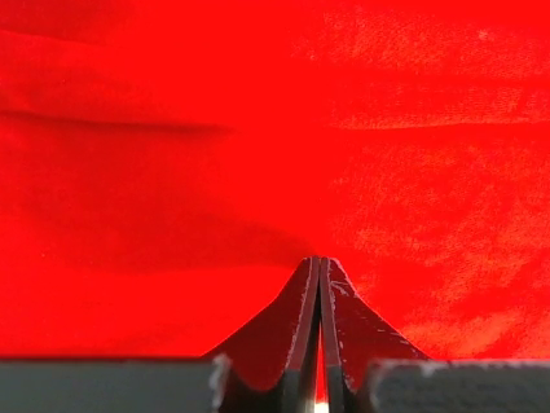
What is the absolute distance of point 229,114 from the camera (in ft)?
0.47

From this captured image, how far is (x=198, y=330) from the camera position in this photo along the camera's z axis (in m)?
0.16

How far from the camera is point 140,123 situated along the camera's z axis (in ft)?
0.47

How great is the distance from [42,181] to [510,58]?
0.464 ft

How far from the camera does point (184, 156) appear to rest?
0.15m

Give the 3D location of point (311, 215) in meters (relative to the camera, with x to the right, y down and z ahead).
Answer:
(0.011, 0.003, 0.155)

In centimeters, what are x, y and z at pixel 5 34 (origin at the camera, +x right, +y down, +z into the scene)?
(-6.6, -4.2, 13.1)

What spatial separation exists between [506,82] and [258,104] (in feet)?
0.26

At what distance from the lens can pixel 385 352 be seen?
0.08 meters

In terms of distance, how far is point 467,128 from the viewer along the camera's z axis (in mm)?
159

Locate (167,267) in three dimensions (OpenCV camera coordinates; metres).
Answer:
(-0.031, 0.018, 0.152)

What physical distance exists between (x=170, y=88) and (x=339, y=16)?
51 millimetres

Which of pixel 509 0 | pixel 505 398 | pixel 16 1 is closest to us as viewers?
pixel 505 398

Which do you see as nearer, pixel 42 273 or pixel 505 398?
pixel 505 398

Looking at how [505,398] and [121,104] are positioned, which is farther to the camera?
[121,104]

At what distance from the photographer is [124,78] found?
13.6 centimetres

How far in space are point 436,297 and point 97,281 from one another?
0.11 metres

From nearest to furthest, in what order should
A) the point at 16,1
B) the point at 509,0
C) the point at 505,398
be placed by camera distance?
the point at 505,398, the point at 16,1, the point at 509,0

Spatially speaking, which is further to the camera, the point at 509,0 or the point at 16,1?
the point at 509,0

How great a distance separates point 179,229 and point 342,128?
0.06 m

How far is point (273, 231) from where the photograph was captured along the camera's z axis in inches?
6.06

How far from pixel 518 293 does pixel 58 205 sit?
152 millimetres

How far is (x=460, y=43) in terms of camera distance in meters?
0.15
